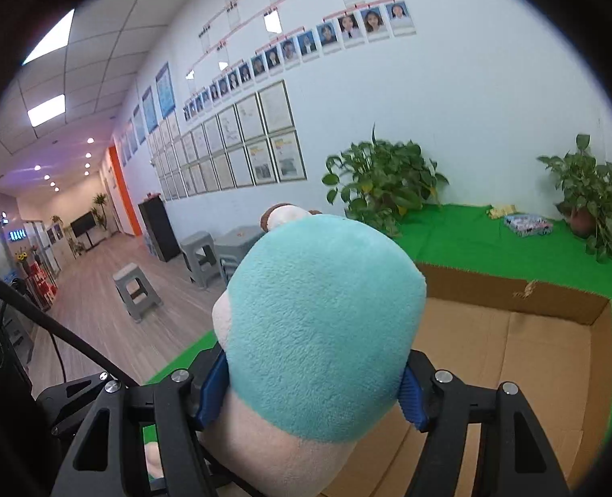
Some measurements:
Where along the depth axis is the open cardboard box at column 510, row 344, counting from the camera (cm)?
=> From the viewpoint of this photo, the open cardboard box at column 510, row 344 is 24.1 centimetres away.
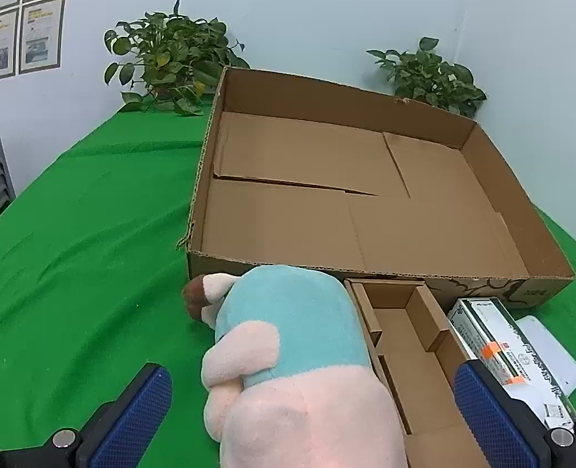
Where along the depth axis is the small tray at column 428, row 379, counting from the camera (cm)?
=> From the viewpoint of this photo, the small tray at column 428, row 379 is 27.6 centimetres away.
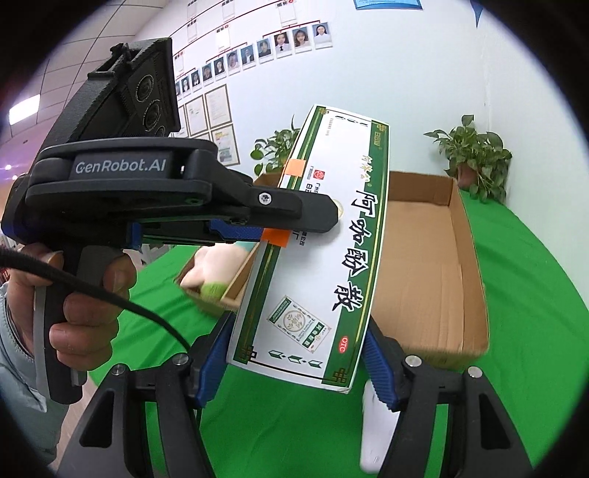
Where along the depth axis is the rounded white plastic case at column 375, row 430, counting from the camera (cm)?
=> From the viewpoint of this photo, the rounded white plastic case at column 375, row 430 is 15.4 centimetres away.
